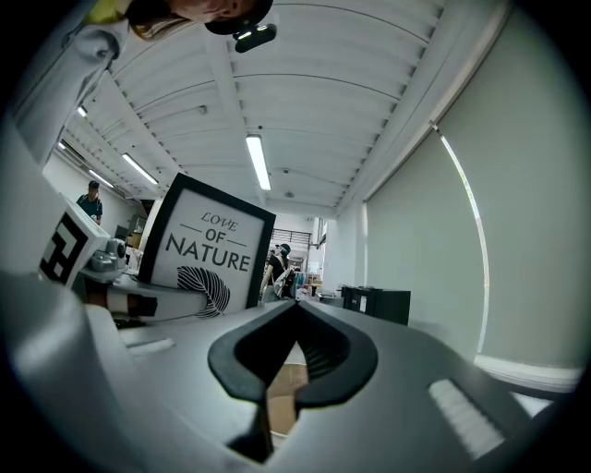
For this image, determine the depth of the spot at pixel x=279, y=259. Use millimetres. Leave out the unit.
2087

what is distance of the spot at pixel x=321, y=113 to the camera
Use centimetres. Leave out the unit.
137.5

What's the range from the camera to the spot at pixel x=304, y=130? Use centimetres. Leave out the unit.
165.3

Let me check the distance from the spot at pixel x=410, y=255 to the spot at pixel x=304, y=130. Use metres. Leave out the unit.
2.015

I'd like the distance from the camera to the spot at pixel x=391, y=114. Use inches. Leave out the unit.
46.3

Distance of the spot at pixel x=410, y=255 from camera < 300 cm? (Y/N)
Y

